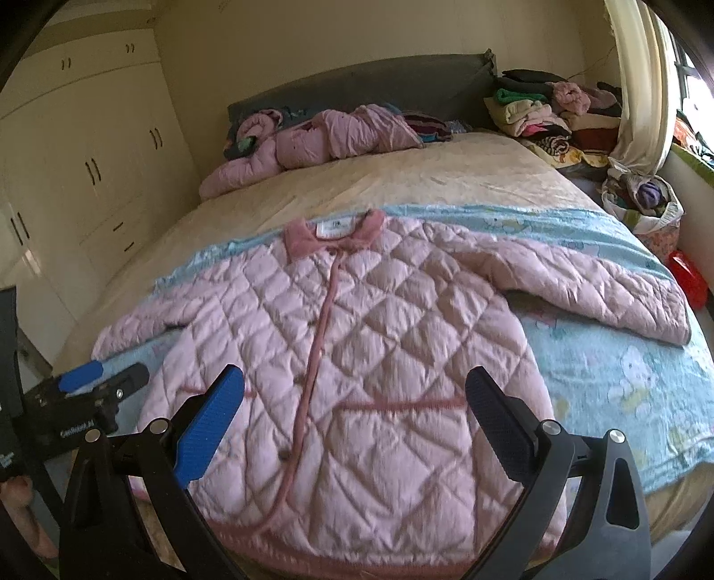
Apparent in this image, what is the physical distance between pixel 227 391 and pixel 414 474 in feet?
0.593

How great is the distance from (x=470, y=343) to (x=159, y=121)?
3051 millimetres

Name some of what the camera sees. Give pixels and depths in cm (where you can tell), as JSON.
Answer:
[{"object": "light blue cartoon blanket", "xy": [625, 384]}, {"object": "cream wardrobe", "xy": [89, 156]}, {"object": "pink quilted jacket", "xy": [371, 357], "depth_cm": 30.6}]

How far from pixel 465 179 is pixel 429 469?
0.833 meters

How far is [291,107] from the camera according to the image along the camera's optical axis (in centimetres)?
169.4

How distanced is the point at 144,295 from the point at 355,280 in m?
0.709

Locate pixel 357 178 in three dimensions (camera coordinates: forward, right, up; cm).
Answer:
(98.3, 0.7, 43.8)

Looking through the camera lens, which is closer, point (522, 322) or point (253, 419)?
point (253, 419)

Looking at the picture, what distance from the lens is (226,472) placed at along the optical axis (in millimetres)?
218

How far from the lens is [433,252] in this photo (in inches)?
17.11

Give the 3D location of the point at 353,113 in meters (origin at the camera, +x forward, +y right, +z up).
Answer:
(1.242, -0.009, 0.964)

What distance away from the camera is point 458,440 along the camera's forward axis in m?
0.206

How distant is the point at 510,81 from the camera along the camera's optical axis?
41.13 inches

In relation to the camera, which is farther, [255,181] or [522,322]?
[255,181]

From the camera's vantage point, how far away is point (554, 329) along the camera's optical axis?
293mm

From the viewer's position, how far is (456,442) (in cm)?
20.4

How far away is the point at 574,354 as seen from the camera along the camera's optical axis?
25.1 cm

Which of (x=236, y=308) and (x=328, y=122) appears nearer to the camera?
(x=236, y=308)
